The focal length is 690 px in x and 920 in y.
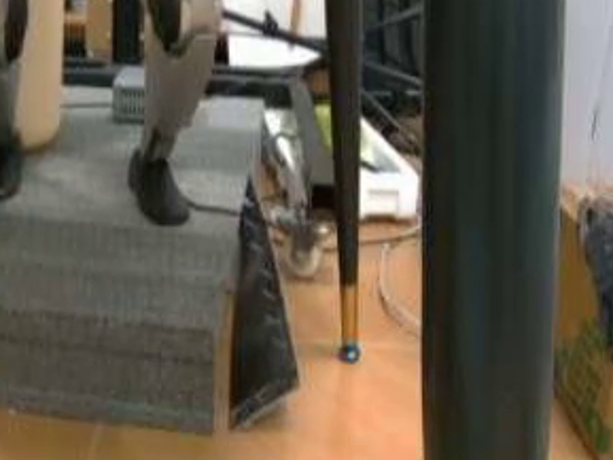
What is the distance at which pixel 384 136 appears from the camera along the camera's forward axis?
1.840m

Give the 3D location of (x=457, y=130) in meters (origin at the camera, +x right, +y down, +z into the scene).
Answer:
(0.051, -0.026, 0.247)

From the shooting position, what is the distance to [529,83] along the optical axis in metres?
0.240

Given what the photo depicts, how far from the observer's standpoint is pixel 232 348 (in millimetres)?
951

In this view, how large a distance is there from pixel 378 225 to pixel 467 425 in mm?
1189

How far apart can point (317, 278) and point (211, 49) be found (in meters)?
0.420

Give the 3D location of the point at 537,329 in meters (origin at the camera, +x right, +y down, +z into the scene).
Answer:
(0.082, 0.026, 0.260)

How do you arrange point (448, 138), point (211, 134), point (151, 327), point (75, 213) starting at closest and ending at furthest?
point (448, 138)
point (151, 327)
point (75, 213)
point (211, 134)

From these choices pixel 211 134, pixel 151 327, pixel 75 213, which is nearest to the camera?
pixel 151 327

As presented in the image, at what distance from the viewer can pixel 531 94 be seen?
24.1 centimetres

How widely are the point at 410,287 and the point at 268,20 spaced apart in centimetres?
83.5

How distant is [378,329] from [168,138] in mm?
408

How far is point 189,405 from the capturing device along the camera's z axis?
2.854 feet

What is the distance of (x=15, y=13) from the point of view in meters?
0.950

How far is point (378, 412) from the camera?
3.119ft

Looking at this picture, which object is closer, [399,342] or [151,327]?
[151,327]

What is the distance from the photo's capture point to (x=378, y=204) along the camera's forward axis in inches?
57.61

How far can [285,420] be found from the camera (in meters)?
0.918

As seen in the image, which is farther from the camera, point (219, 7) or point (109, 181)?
point (109, 181)

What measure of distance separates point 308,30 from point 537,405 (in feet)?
6.534

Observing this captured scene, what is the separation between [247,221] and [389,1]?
118.2 centimetres

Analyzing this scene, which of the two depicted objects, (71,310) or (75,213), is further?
(75,213)

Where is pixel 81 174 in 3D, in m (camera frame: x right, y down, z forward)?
(-0.419, -0.078, 1.231)
